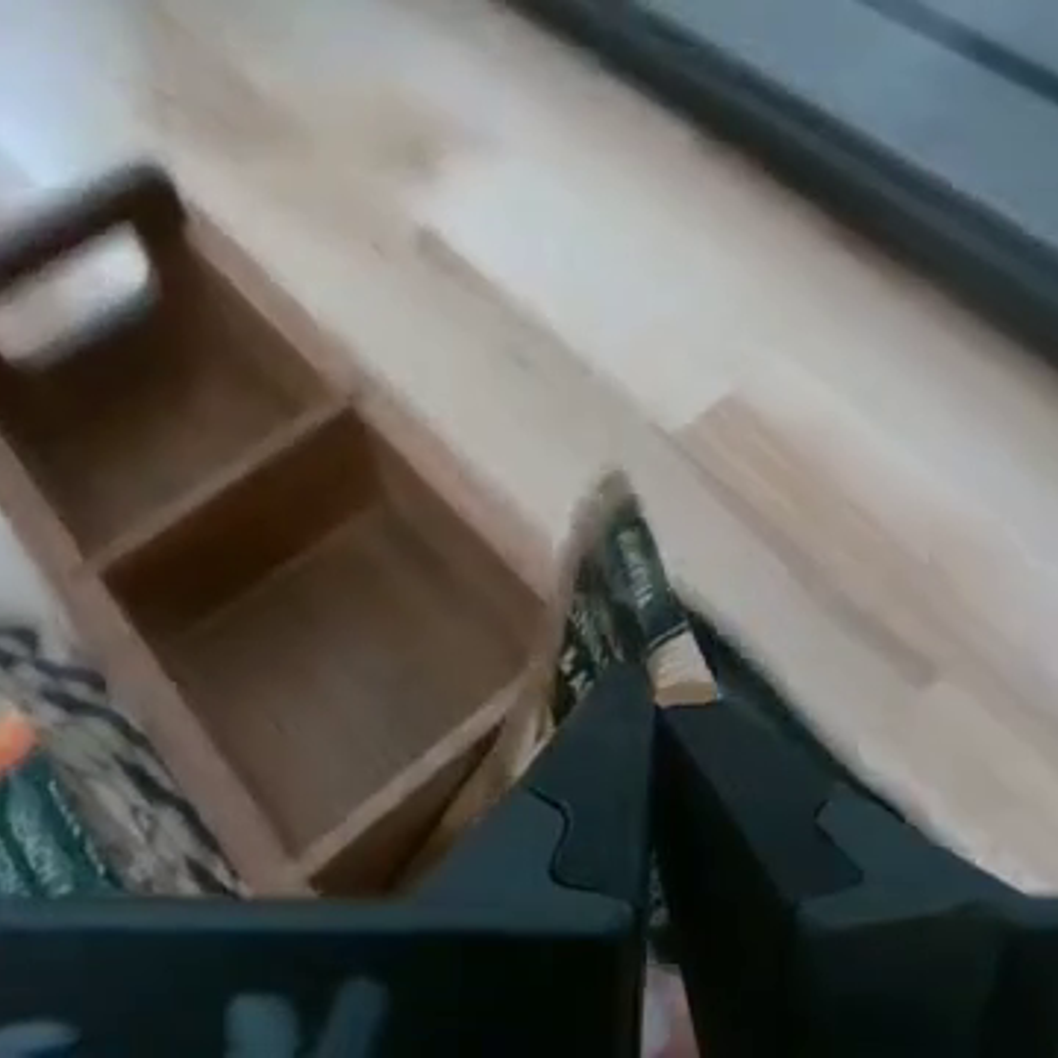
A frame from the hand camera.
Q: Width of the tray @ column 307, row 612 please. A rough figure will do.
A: Close to 3 in.
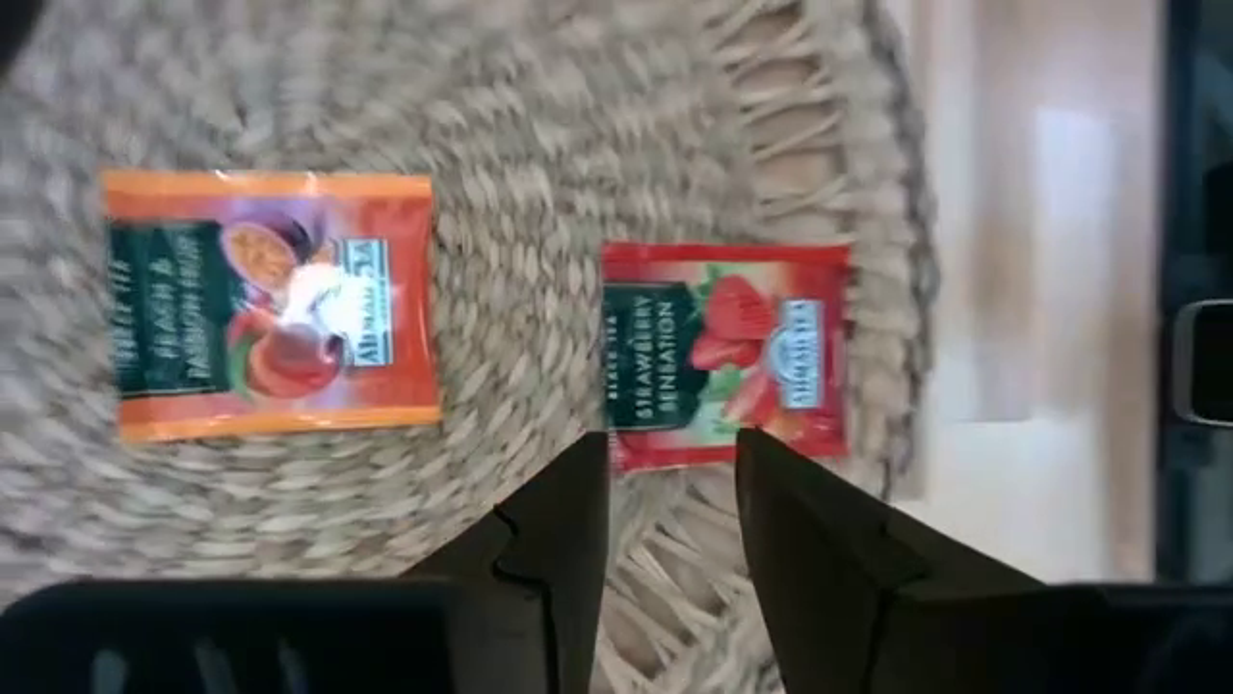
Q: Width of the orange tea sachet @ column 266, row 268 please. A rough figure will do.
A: Close to 3 in.
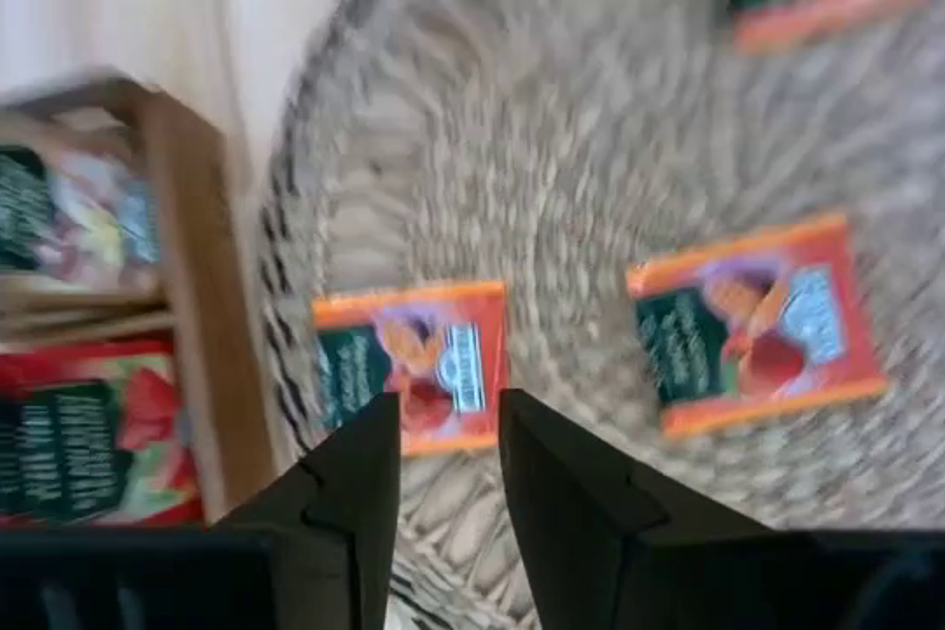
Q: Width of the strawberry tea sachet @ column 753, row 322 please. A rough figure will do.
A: Close to 3 in.
